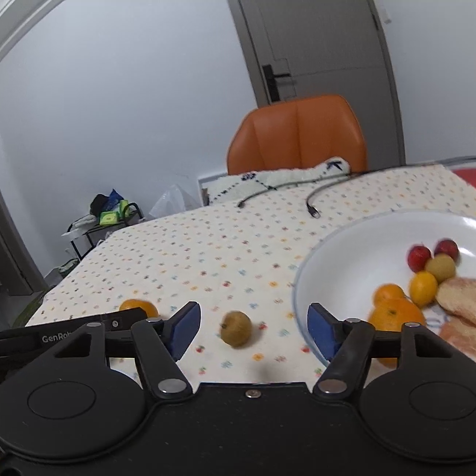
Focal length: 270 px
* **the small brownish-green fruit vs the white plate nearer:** the small brownish-green fruit
